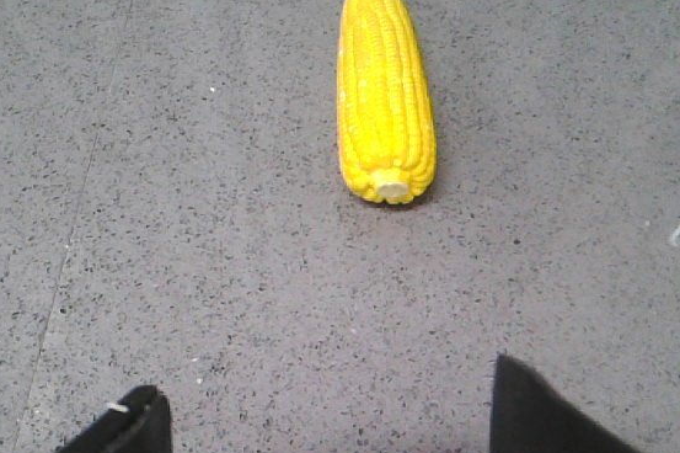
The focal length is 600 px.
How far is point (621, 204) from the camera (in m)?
0.339
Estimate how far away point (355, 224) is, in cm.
33.0
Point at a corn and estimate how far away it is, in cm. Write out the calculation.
Location: (385, 122)
Edge pixels: (338, 93), (427, 87)
Apparent size = sqrt((427 - 338)**2 + (93 - 87)**2) = 89 px
True size ~ 4.9 cm
Depth = focal length * true size / apparent size = 600 * 4.9 / 89 = 33.0 cm
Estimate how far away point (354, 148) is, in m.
0.311
